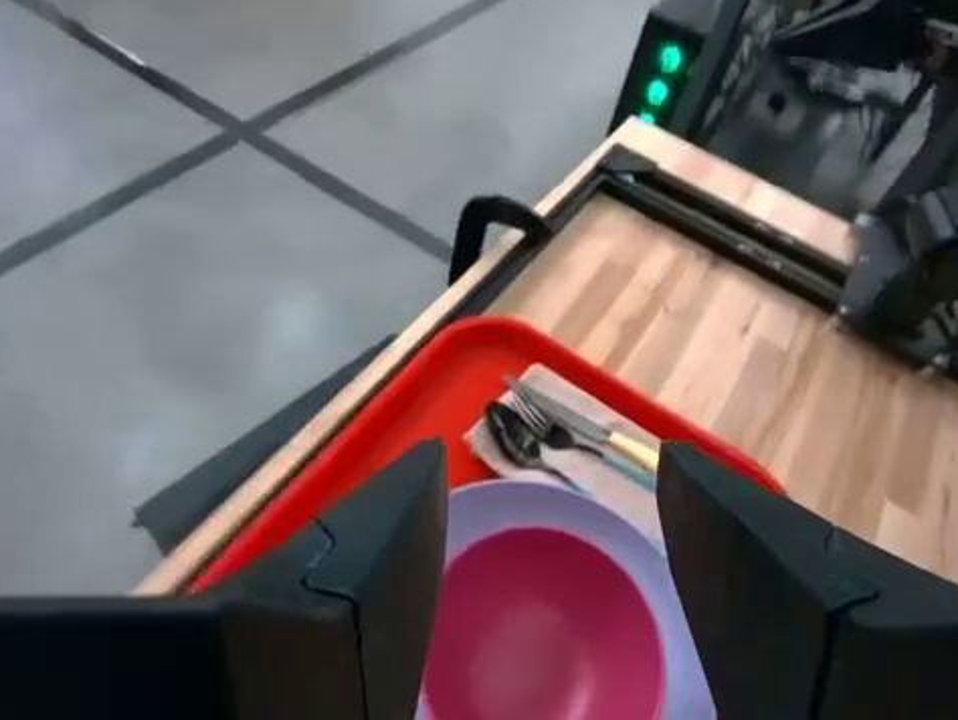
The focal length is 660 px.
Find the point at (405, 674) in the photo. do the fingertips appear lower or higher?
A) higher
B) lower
A
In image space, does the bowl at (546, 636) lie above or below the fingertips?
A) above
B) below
B
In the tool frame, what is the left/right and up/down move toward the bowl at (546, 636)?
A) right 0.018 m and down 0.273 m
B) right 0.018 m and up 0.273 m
A
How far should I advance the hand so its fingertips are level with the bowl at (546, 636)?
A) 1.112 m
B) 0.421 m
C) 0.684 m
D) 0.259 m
D
